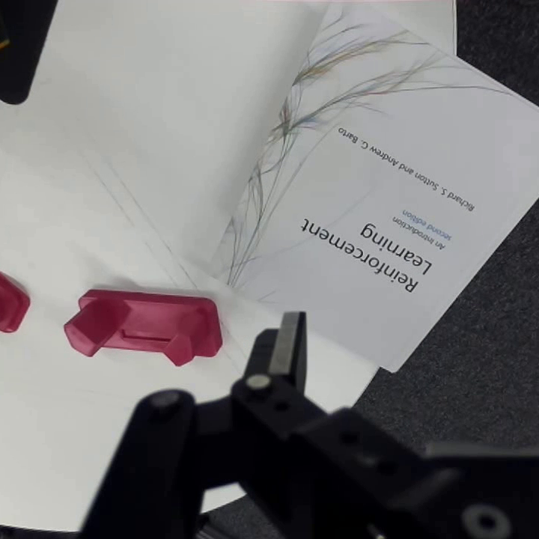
1. Can I get the width of the white paperback at pixel (412, 159)?
(A) 18 centimetres (B) 9 centimetres
A
2. How much distance separates the camera from the white paperback at pixel (412, 159)?
(A) 24 centimetres (B) 35 centimetres (C) 17 centimetres
B
